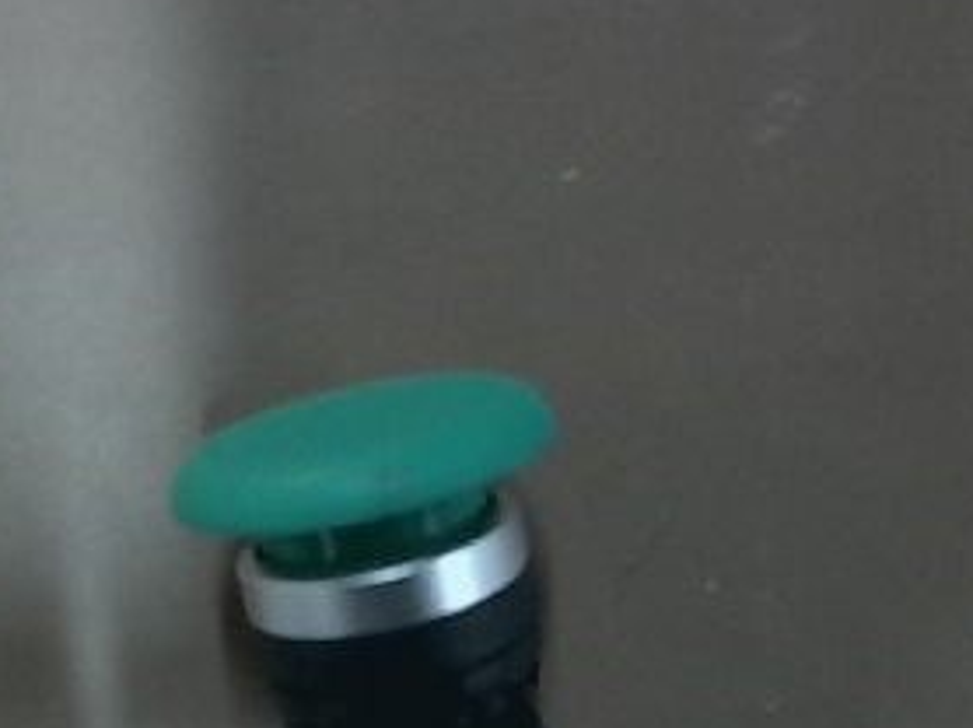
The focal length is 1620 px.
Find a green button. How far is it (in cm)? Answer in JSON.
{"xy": [365, 474], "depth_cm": 14.8}
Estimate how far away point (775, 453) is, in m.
0.187
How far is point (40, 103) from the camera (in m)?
0.177
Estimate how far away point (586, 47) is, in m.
0.178
